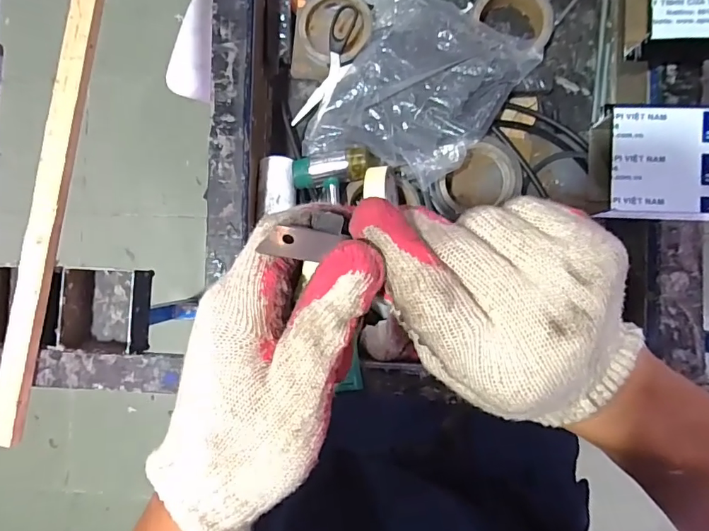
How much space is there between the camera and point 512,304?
19.0cm

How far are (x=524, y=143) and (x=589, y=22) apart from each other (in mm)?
185

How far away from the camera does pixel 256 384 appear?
19.2 cm

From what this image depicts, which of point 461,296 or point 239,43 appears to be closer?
point 461,296

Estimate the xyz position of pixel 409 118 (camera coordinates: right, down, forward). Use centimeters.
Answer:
(6.5, -17.7, 58.0)

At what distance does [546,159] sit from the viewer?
0.608 meters

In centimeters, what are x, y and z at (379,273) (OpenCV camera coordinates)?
(1.0, 0.3, 20.1)

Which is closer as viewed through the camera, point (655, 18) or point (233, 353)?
point (233, 353)

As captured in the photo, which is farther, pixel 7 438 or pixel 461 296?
pixel 7 438

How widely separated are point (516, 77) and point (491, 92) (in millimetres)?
47

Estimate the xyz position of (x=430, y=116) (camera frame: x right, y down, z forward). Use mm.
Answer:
(90, -179, 576)

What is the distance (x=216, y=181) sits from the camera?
53.7 cm

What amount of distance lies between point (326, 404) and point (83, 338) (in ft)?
1.688

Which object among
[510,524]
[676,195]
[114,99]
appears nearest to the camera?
[510,524]

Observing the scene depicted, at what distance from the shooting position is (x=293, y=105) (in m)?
0.642

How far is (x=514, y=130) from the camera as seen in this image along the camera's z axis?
0.627m

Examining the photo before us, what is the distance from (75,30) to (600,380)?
0.617 metres

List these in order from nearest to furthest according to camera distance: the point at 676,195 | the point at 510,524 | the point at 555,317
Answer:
the point at 555,317 < the point at 510,524 < the point at 676,195

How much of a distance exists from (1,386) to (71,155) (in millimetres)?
272

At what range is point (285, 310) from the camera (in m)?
0.208

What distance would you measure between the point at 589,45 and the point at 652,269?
304mm

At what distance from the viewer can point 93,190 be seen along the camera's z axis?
1.398 meters

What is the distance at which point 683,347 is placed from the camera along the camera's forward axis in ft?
1.683
